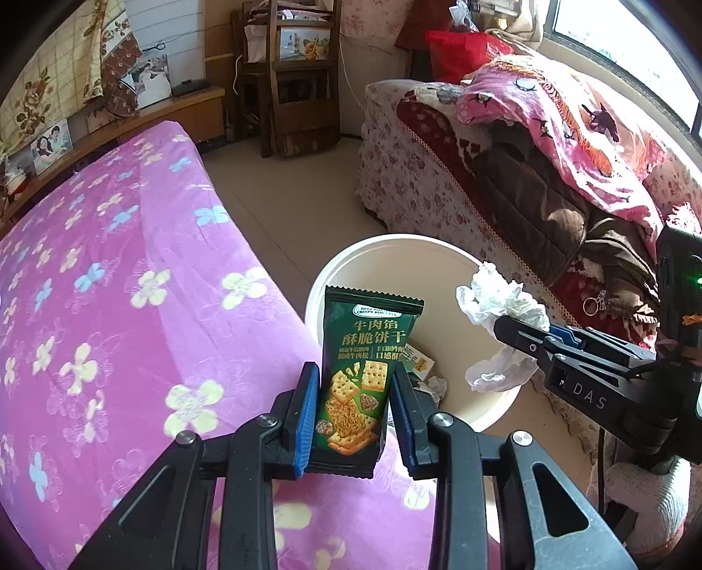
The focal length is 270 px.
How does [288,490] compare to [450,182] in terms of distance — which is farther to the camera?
[450,182]

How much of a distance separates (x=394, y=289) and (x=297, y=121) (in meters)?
1.070

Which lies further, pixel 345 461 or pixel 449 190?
pixel 449 190

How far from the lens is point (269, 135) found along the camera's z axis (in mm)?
1080

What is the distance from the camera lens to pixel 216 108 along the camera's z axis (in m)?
0.910

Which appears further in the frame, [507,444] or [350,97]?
[350,97]

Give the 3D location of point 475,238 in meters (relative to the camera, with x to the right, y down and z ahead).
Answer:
(0.285, -0.143, 0.555)

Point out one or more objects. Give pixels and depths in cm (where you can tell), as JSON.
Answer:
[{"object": "purple floral bed", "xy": [109, 272]}, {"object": "upright green biscuit packet", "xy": [363, 363], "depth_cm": 11.0}]

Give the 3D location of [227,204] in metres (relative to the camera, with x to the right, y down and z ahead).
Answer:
(-0.477, -0.376, 0.925)

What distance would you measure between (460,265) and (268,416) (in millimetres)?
340

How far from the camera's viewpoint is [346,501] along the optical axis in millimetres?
110

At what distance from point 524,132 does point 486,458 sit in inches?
20.69

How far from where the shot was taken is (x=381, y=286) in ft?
1.330

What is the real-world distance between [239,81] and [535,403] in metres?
1.914

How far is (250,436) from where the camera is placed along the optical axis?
0.069 m

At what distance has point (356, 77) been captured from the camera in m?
1.047

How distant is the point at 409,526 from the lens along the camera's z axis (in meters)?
0.103

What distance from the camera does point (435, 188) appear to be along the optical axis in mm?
596
